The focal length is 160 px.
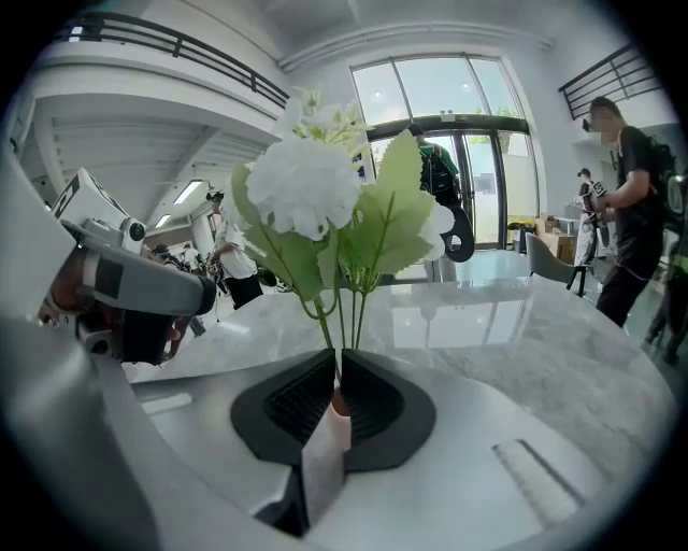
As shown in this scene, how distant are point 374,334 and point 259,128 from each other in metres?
2.60

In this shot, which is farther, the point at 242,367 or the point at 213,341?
the point at 213,341

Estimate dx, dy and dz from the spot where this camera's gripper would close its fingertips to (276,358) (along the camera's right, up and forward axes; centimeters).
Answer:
(-13.1, -13.5, 20.3)

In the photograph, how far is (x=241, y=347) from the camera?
35.6 cm

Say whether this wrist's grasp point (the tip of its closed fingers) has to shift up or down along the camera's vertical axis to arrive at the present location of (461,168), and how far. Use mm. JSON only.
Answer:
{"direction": "up", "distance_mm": 2046}

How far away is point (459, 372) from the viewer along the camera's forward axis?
0.20m

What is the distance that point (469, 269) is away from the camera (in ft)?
7.21

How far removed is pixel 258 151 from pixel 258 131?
1.25 meters

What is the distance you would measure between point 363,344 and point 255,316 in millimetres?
380

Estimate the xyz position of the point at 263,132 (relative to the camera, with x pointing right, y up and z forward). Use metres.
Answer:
(-1.058, 1.877, 1.700)

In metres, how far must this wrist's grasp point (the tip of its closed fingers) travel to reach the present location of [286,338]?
0.32

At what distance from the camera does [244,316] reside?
50.9cm

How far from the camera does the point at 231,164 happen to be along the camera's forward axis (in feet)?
8.83

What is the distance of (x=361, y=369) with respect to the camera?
0.263 feet

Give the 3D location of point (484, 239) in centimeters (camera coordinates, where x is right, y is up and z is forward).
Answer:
(297.7, 65.2, 273.5)

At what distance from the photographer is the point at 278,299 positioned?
1.980ft

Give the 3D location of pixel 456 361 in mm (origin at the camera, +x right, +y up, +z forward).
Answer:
(196, -155, 224)

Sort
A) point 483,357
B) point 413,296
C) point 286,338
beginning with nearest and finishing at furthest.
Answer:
point 483,357 < point 286,338 < point 413,296

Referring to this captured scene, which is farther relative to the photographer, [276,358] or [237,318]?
[237,318]

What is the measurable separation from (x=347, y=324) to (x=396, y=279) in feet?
7.44

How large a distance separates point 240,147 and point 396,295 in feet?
11.57

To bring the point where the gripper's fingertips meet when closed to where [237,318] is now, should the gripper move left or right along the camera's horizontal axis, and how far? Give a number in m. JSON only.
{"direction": "left", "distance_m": 0.364}

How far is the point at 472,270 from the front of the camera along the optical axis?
214.9 centimetres

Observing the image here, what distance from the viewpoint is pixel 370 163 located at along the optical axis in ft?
9.10

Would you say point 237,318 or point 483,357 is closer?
point 483,357

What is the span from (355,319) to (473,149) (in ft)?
13.10

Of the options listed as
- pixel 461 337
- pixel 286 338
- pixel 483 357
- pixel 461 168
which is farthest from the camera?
pixel 461 168
